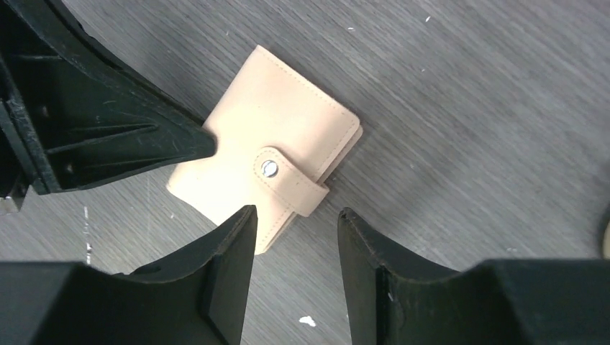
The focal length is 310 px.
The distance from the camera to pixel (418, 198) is 181 mm.
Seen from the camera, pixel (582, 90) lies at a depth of 159 mm.
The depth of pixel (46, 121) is 134 mm.
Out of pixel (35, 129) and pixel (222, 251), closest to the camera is pixel (222, 251).
